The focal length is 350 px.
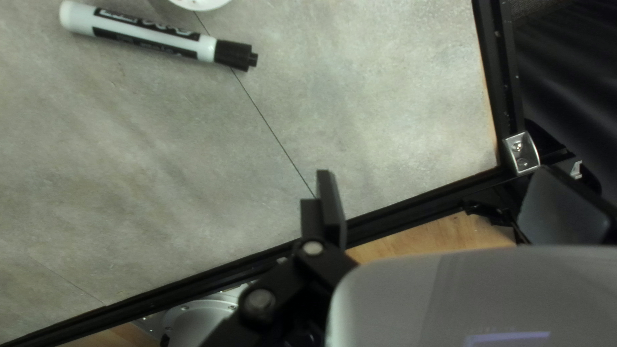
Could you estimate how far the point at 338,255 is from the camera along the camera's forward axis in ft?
0.335

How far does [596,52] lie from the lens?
336mm

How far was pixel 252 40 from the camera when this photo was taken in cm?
23.0

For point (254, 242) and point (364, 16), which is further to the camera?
point (254, 242)

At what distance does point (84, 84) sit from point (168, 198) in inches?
4.31

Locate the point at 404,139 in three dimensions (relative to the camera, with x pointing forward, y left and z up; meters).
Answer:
(0.280, -0.079, 0.029)

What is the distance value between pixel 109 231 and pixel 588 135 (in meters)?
0.434

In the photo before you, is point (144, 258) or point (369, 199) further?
point (144, 258)

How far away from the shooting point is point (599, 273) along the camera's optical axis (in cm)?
7.5

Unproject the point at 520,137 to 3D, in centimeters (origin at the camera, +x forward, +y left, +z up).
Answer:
(28.3, -17.5, 3.2)

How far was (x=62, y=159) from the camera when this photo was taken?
27.2 centimetres

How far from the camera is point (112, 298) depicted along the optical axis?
1.259ft

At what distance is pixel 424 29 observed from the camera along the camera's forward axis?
23.0 cm

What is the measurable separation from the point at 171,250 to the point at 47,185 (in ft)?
0.388

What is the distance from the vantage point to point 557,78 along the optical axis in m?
0.345

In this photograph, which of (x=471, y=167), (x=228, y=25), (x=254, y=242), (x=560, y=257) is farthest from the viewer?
(x=254, y=242)

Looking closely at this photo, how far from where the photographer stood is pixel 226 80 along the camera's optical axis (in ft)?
0.795

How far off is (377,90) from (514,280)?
7.85 inches

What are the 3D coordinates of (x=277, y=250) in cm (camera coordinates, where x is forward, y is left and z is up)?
(34.5, 2.8, -7.4)

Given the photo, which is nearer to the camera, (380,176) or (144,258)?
(380,176)

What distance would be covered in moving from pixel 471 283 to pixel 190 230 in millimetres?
292

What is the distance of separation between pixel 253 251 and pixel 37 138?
0.202 meters

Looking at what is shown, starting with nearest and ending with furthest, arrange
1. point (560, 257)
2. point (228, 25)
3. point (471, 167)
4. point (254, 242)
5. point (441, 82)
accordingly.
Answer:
1. point (560, 257)
2. point (228, 25)
3. point (441, 82)
4. point (471, 167)
5. point (254, 242)
